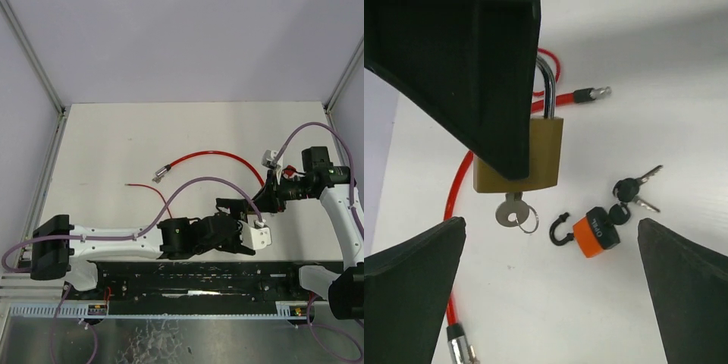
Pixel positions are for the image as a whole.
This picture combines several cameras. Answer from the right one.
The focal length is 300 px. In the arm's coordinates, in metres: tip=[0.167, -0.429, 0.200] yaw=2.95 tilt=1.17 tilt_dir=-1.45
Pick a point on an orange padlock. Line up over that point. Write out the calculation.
Orange padlock: at (595, 231)
Going straight down, the gripper lands at: (658, 234)
Offset right in the picture ≈ -0.060 m
Offset up in the picture ≈ 0.003 m
Picture right, in the arm's axes = (cos(yaw), sin(yaw)) = (cos(2.95), sin(2.95)) = (-0.982, 0.190)
Picture up, in the arm's axes = (-sin(yaw), cos(yaw)) = (-0.190, -0.982)
Move = offset right × picture right + offset up × picture up = -0.060 × (-0.982, 0.190) + 0.003 × (-0.190, -0.982) = (0.058, -0.014) m
Goal = tip + move = (0.167, -0.429) + (0.058, -0.014) = (0.225, -0.443) m
Distance to move = √(0.058² + (-0.014)²) = 0.060 m
Lined up already (within 0.02 m)? 0.060 ≥ 0.02, so no
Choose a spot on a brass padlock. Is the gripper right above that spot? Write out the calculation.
Brass padlock: at (534, 155)
Going straight down, the gripper lands at: (658, 234)
Offset right in the picture ≈ -0.006 m
Offset up in the picture ≈ 0.035 m
Picture right, in the arm's axes = (cos(yaw), sin(yaw)) = (cos(2.95), sin(2.95)) = (-0.982, 0.190)
Picture up, in the arm's axes = (-sin(yaw), cos(yaw)) = (-0.190, -0.982)
Move = offset right × picture right + offset up × picture up = -0.006 × (-0.982, 0.190) + 0.035 × (-0.190, -0.982) = (-0.001, -0.036) m
Goal = tip + move = (0.167, -0.429) + (-0.001, -0.036) = (0.166, -0.465) m
Distance to move = √((-0.001)² + (-0.036)²) = 0.036 m
Lined up (within 0.02 m)? 0.036 ≥ 0.02, so no
